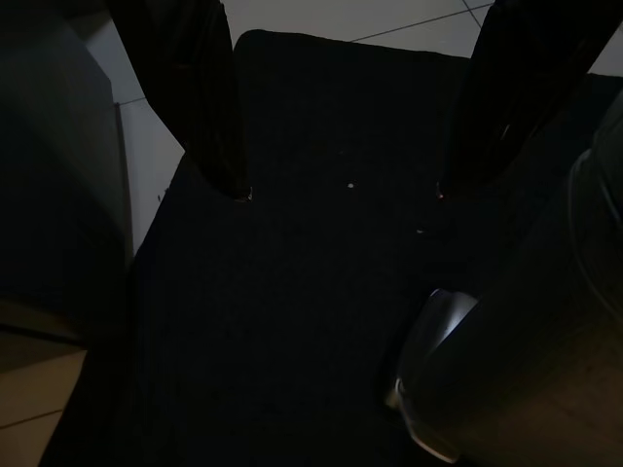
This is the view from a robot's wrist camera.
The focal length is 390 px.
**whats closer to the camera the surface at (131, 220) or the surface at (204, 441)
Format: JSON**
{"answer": "surface at (204, 441)"}

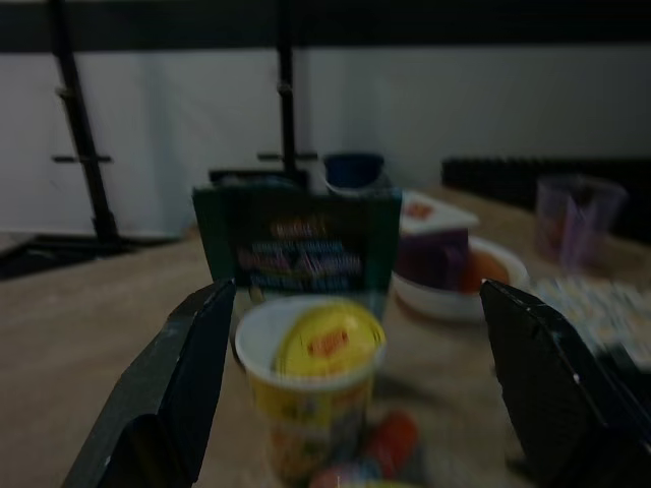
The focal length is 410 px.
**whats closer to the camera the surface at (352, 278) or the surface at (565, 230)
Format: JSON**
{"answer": "surface at (352, 278)"}

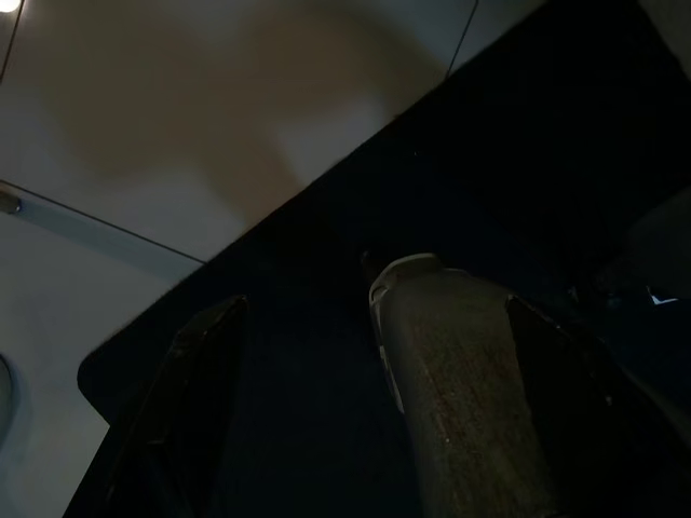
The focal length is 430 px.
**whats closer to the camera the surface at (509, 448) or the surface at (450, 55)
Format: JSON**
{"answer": "surface at (509, 448)"}

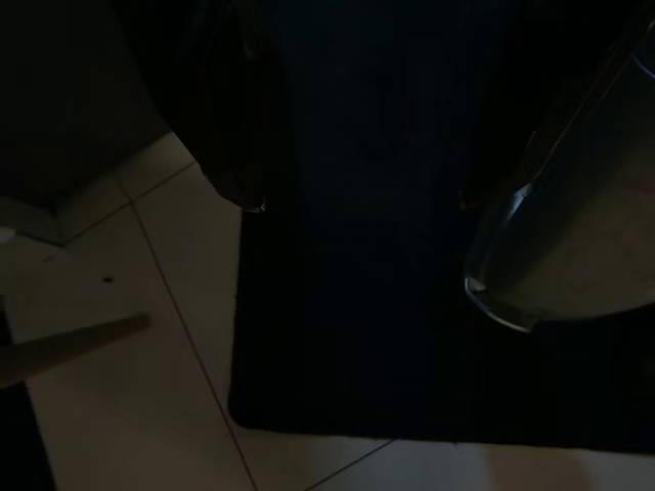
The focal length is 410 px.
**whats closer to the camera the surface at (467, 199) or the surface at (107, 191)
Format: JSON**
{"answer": "surface at (467, 199)"}

